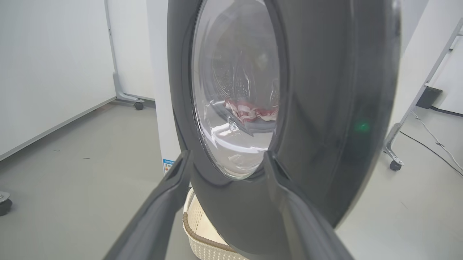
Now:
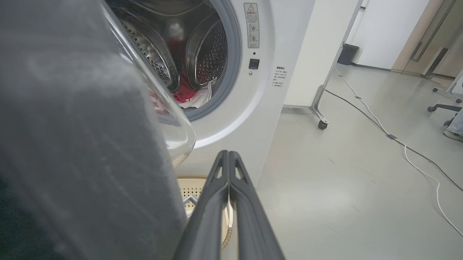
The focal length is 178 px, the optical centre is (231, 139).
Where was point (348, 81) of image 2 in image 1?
[427, 126]
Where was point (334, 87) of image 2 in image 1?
[410, 130]
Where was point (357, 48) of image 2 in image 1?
[440, 91]
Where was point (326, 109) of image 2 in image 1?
[399, 150]
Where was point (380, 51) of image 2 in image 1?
out of view
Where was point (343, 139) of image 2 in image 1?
[420, 185]
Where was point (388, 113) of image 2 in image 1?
out of view
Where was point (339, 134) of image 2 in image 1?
[415, 180]
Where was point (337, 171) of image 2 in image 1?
[411, 218]
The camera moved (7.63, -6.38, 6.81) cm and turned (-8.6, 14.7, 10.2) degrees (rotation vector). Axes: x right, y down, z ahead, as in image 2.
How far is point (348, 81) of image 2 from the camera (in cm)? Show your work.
Same point in image 1: (427, 126)
Lens distortion: too large to triangulate
Depth ~ 216.7 cm
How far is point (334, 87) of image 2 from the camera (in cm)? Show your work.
Same point in image 1: (410, 130)
Lens distortion: too large to triangulate
Depth ~ 191.6 cm
